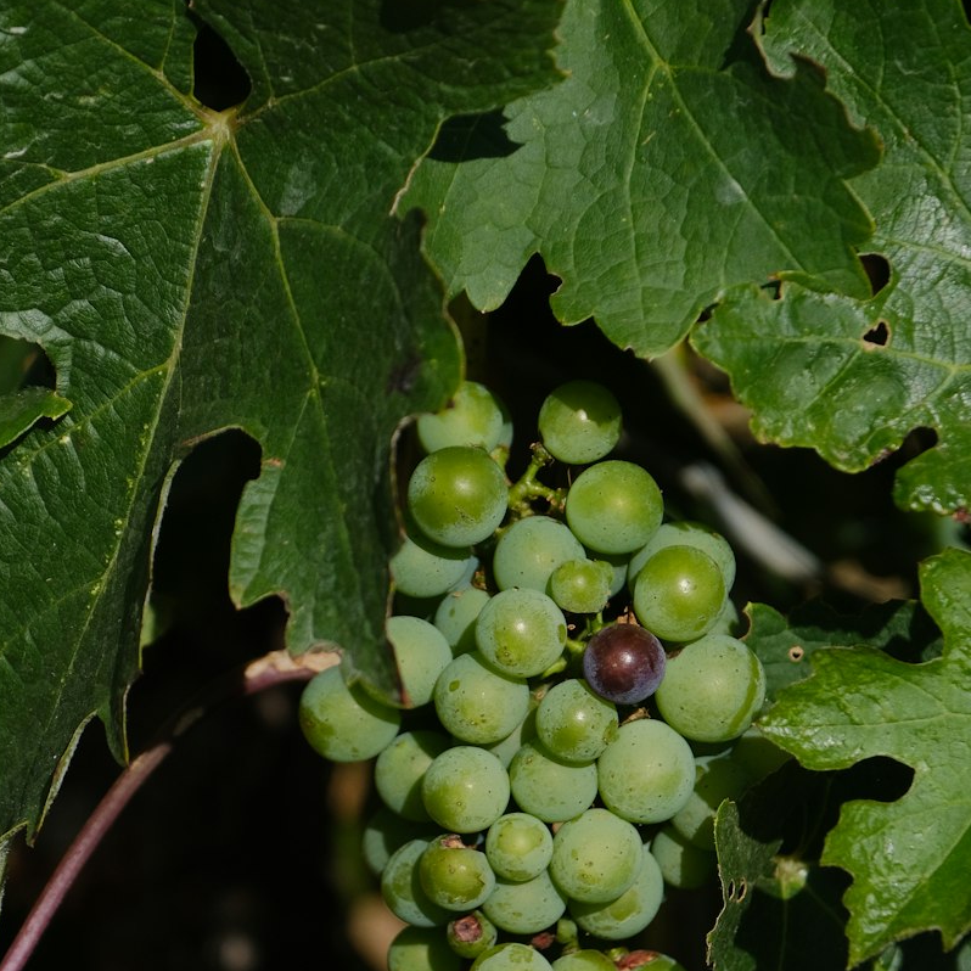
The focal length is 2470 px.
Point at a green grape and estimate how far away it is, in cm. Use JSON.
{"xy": [712, 690], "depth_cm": 31.1}
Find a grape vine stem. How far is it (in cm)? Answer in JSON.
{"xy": [79, 858], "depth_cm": 33.7}
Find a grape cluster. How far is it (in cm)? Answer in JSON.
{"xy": [533, 865], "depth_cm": 31.2}
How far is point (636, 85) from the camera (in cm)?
30.3
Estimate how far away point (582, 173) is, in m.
0.307
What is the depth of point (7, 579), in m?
0.318
